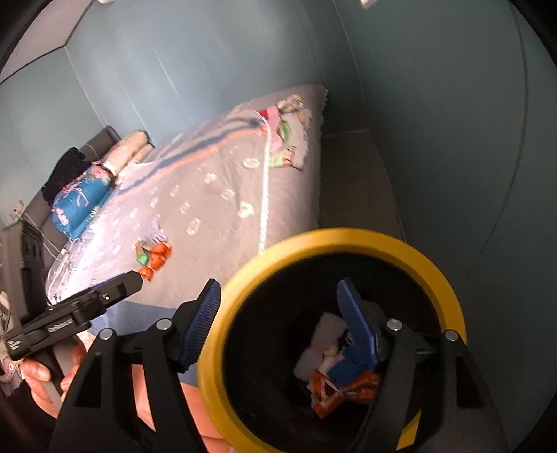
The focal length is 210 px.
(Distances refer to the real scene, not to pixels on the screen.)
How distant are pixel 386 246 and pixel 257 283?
155 mm

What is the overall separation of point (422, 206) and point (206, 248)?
602 millimetres

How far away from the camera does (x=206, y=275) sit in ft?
1.199

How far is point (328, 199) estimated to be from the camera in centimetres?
111.5

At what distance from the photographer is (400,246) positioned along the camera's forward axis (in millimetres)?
201

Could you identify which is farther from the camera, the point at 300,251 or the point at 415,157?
the point at 415,157

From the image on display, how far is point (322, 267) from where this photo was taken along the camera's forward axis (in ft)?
0.851

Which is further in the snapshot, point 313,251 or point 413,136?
point 413,136

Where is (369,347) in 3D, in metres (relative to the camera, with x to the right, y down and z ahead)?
(0.037, 0.050, 0.073)

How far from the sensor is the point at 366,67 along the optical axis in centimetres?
85.9

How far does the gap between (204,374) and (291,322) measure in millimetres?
141

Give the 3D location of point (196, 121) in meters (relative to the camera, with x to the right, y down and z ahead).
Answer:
(-0.764, -0.964, 1.694)

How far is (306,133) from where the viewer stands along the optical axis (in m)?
0.691

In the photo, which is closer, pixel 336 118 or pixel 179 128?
pixel 336 118

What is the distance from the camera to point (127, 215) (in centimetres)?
77.6

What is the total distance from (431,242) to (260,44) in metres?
1.594

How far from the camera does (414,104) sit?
0.408 metres

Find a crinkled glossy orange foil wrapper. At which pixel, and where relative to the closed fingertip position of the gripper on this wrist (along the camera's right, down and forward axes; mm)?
(347, 390), offset (102, 212, 112)
